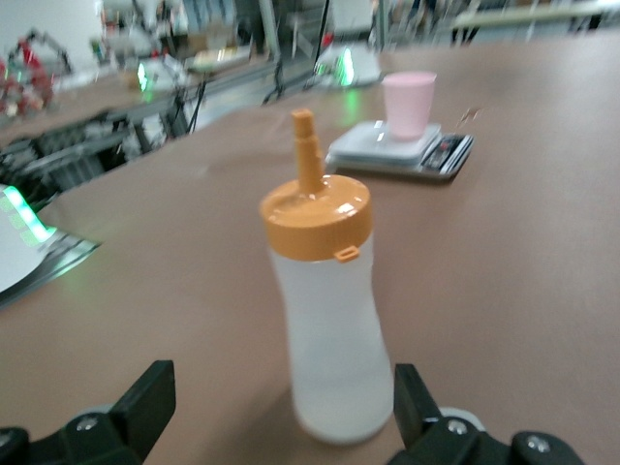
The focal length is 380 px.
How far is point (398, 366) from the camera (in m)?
0.14
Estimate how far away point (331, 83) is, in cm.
111.3
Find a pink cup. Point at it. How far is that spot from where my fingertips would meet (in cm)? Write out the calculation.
Where the fingertips would meet: pixel (287, 370), depth ≈ 16.4 cm
Pink cup: pixel (408, 89), depth ≈ 51.9 cm
Forward = object depth - fingertip depth = 51.9 - 16.4 = 35.5 cm
Right of the fingertips ≈ 14.4 cm
Down from the fingertips ≈ -26.1 cm
Total distance = √(forward² + right² + down²) = √(35.5² + 14.4² + (-26.1)²) = 46.4 cm
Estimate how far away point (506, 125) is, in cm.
67.3
